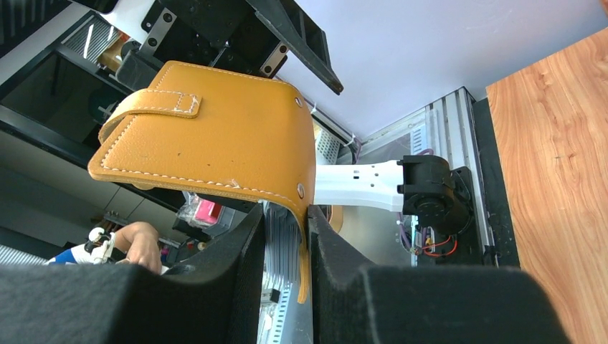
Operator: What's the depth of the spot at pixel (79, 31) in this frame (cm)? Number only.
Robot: 369
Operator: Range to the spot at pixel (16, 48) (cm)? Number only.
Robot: 331
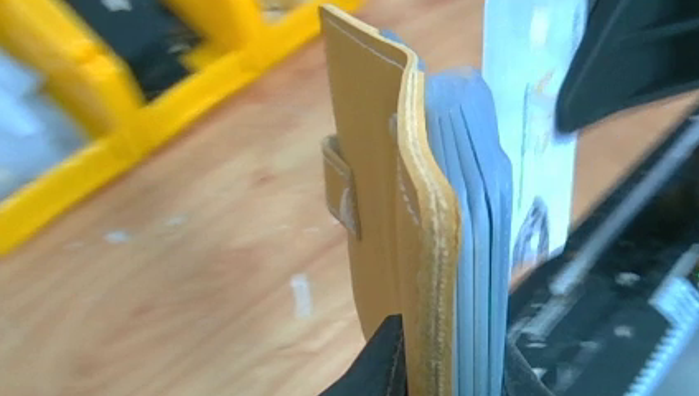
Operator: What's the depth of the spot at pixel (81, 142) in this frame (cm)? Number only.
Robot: 54
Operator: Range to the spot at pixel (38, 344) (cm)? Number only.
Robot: 49
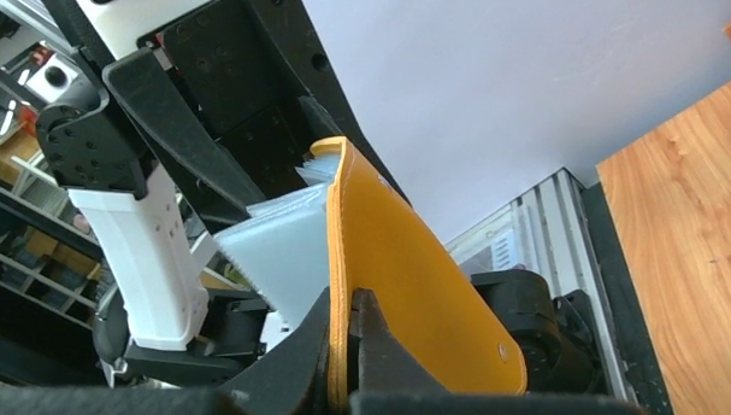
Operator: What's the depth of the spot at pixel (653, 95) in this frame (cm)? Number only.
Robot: 62
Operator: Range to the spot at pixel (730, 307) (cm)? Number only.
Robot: 42
